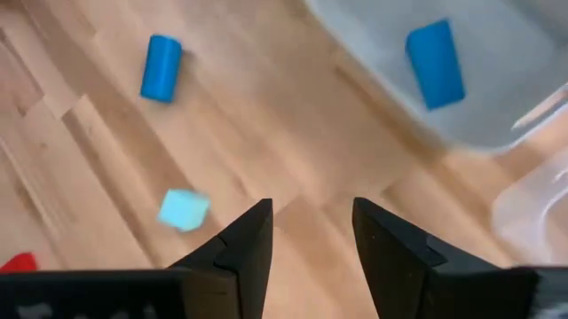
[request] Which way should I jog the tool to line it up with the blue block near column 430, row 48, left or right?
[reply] Easy: right.
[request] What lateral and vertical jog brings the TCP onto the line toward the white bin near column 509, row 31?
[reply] Shift 17.0 cm right and 7.3 cm up.
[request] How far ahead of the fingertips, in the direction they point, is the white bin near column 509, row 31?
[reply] 16.1 cm or so.
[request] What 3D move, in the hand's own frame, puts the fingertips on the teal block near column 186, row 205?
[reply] It's 10.5 cm left, 7.5 cm down and 13.5 cm forward.
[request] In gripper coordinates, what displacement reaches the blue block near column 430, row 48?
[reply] Measured from the fingertips in the tool frame, the blue block near column 430, row 48 lies 10.5 cm right, 6.0 cm up and 15.6 cm forward.
